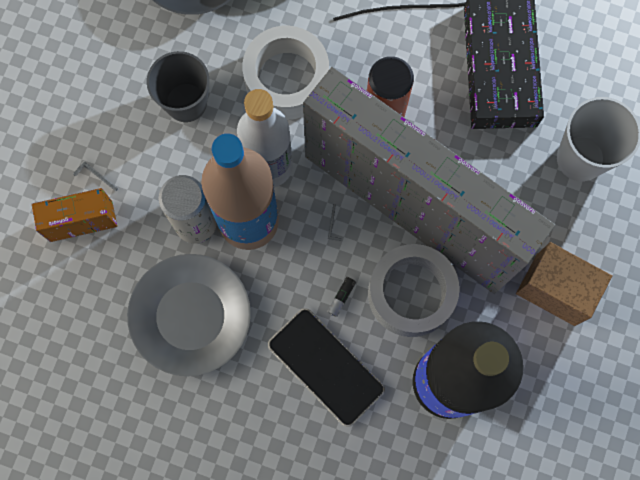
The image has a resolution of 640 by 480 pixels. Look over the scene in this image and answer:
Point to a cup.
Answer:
(179, 85)

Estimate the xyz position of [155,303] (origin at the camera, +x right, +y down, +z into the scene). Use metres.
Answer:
(-0.203, 0.078, 1.215)

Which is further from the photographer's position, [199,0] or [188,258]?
[199,0]

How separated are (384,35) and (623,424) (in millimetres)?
577

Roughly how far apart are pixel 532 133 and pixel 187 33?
0.468 meters

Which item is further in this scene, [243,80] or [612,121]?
[243,80]

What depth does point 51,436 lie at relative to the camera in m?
1.187

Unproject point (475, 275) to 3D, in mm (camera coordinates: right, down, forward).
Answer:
(190, 43, 1206)

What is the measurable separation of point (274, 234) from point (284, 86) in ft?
0.650

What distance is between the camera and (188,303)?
1.217m

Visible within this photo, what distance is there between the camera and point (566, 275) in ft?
3.778

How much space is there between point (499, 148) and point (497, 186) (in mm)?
232

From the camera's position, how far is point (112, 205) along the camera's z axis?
1240 mm

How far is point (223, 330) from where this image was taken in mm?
1209

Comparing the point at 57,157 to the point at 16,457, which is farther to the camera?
the point at 57,157

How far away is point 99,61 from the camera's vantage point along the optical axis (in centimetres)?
128.9

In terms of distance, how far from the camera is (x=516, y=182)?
1255 mm

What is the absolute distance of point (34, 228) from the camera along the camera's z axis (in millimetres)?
1241

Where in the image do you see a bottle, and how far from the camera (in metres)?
(468,371), 0.928 metres
